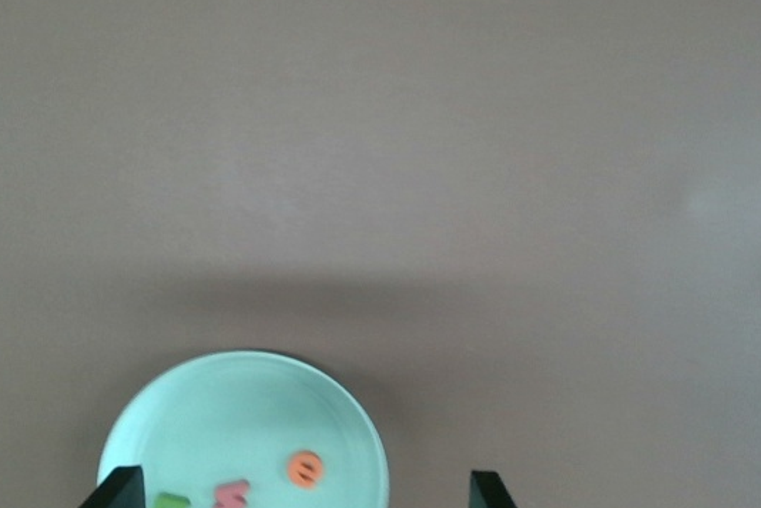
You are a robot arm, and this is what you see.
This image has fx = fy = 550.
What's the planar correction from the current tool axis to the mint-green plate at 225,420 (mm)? Shift 75 millimeters left and 67 millimeters down.
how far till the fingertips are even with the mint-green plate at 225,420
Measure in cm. 23 centimeters forward.
